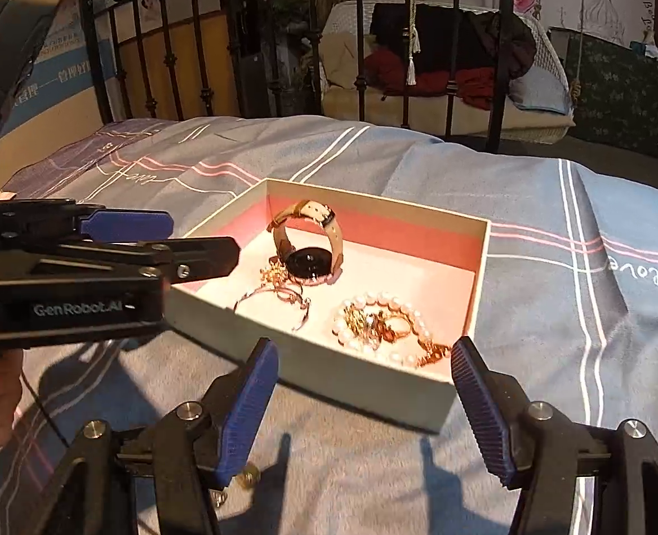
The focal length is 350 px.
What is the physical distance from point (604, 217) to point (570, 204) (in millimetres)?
45

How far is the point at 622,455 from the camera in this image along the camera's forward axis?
0.157 feet

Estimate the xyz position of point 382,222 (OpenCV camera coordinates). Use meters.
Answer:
(0.043, -0.036, 0.277)

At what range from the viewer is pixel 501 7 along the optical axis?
1.827ft

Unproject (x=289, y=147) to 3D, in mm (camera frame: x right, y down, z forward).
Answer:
(-52, -153, 427)

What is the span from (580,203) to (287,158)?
14.24 inches

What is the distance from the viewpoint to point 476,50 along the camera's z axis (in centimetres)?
117.2

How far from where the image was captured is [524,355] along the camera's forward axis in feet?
0.62

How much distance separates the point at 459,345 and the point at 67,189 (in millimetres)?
621

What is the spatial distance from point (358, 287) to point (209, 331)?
0.11 meters

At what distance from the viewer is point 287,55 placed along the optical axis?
1.98m

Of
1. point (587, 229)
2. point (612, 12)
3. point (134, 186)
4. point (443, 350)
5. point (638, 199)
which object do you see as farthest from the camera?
point (612, 12)

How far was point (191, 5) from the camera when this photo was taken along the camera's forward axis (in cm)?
70.9

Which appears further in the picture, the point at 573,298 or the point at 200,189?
the point at 200,189

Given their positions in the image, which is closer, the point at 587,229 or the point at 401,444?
the point at 401,444

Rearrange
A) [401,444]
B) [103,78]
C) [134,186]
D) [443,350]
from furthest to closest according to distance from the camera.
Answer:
[103,78]
[134,186]
[443,350]
[401,444]

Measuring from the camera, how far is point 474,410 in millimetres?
87

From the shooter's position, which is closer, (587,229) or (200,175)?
(587,229)

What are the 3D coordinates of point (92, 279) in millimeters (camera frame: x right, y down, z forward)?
(-69, 4, 83)

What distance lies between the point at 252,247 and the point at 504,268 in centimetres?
21.8

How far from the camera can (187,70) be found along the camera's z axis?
32.80 inches

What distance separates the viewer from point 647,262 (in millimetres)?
225

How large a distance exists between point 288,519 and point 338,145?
421 millimetres
